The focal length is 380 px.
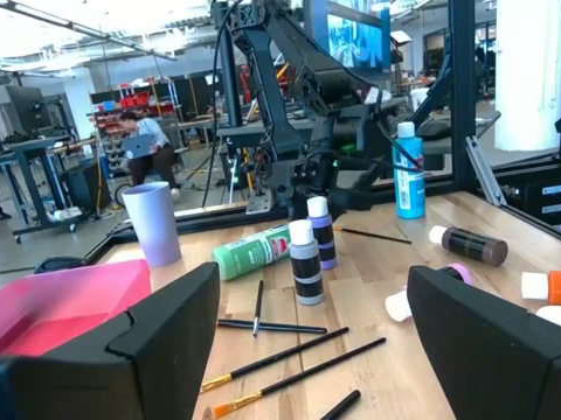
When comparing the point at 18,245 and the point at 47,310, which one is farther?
the point at 18,245

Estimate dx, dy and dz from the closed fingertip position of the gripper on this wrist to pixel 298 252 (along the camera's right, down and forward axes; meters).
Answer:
(0.011, 0.029, 0.323)

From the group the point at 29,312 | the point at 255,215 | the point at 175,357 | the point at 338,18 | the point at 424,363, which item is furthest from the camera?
the point at 338,18

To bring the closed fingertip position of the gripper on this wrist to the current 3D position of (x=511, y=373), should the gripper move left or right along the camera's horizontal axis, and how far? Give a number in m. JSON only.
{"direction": "right", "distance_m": 0.030}

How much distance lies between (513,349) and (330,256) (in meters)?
0.449

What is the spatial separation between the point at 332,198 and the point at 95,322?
1.163 ft

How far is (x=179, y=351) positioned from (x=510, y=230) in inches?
22.43

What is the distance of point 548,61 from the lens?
2.947 meters

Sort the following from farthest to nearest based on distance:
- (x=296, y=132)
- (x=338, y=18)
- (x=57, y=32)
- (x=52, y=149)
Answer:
(x=57, y=32), (x=52, y=149), (x=338, y=18), (x=296, y=132)

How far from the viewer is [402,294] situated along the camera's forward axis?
397mm

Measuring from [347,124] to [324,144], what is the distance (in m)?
0.042

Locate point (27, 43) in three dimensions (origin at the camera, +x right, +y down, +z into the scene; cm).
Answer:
(-268.5, -176.9, 398.9)

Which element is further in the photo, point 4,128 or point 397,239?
point 4,128

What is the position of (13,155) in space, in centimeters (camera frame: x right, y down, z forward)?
(-227.7, -46.4, 320.0)

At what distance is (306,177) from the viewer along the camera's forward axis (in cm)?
54.2

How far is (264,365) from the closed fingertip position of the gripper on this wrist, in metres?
0.280

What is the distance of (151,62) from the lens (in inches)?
165.46

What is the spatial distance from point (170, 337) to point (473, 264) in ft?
1.554

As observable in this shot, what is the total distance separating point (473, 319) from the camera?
75 mm

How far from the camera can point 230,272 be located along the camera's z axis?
1.695 feet

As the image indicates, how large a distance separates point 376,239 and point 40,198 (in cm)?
356.7

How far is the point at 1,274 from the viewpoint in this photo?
2.462 m

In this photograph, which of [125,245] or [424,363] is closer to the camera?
[424,363]

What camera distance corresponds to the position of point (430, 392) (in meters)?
0.298

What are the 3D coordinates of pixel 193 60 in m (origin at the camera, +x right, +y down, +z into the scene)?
(-0.979, -1.691, 4.261)

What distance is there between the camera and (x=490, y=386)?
71 mm

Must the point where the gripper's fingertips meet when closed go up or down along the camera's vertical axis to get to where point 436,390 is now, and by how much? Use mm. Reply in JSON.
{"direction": "down", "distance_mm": 124}
